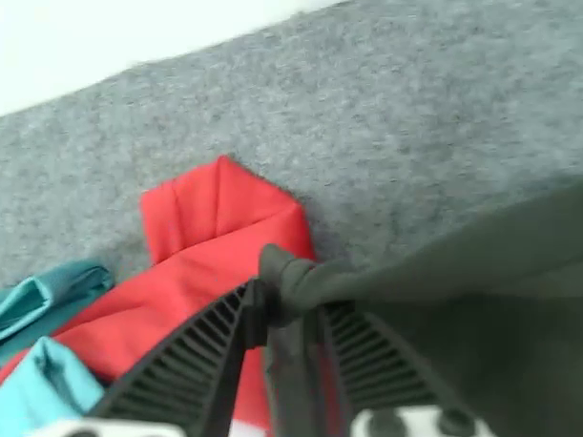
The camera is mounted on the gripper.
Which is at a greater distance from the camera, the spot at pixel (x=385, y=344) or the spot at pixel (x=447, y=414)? That would be the spot at pixel (x=385, y=344).
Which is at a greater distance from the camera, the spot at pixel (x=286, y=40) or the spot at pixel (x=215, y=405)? That would be the spot at pixel (x=286, y=40).
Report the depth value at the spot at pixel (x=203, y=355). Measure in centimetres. Approximately 9.7 cm.
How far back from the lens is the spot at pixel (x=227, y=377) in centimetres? Approximately 10.0 cm.
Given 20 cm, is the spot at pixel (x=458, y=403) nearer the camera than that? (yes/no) yes
